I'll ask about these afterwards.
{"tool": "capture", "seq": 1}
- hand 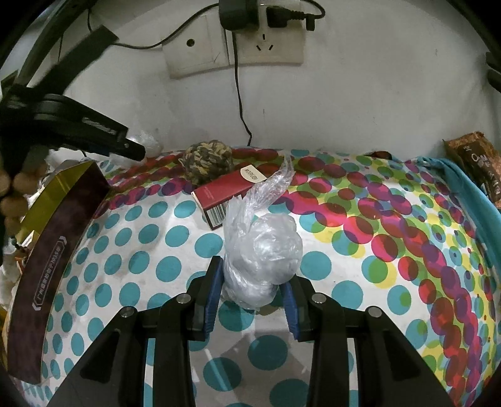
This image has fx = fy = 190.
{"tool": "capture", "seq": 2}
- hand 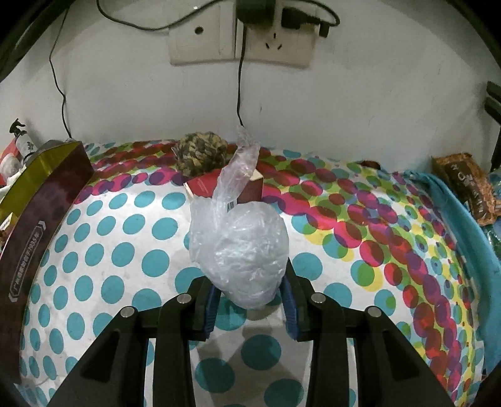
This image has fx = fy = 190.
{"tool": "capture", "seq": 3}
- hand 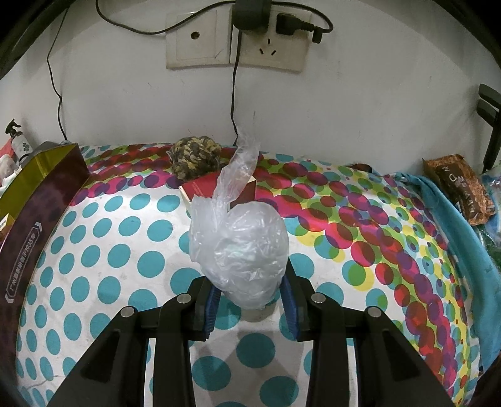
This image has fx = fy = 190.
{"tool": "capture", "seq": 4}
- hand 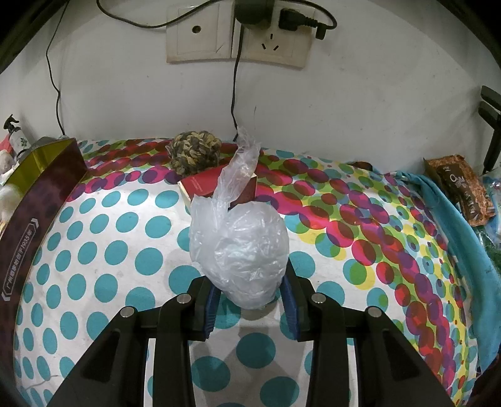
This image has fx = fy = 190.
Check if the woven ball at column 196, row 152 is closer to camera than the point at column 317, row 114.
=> yes
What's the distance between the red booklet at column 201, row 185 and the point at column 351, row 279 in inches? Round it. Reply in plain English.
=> The Euclidean distance from the red booklet at column 201, row 185 to the point at column 351, row 279 measures 6 inches.
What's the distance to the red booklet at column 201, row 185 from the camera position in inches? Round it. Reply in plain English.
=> Along the camera's viewing axis, the red booklet at column 201, row 185 is 6 inches out.
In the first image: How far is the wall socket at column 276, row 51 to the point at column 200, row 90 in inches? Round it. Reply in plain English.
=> The actual distance between the wall socket at column 276, row 51 and the point at column 200, row 90 is close to 4 inches.
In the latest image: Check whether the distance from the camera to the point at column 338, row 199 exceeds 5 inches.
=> yes
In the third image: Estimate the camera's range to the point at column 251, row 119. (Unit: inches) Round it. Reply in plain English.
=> The range from the camera to the point at column 251, row 119 is 9 inches.
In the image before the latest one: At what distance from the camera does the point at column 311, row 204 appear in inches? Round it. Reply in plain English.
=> The point at column 311, row 204 appears at a camera distance of 8 inches.
